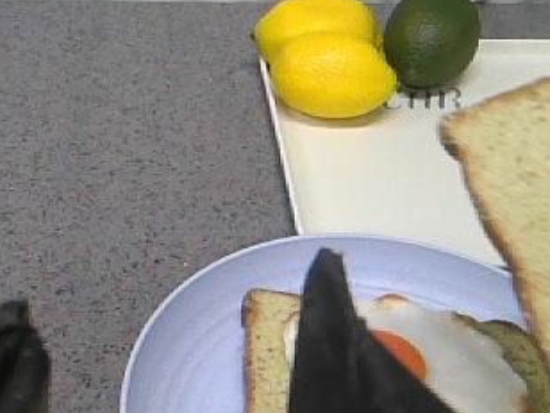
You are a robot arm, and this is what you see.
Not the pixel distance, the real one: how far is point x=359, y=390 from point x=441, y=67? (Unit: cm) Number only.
54.5
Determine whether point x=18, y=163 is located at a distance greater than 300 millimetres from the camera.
Yes.
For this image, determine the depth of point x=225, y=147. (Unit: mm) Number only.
572
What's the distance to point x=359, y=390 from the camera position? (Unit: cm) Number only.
10.2
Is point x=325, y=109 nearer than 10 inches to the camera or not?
No.
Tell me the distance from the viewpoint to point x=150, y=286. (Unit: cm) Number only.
46.2
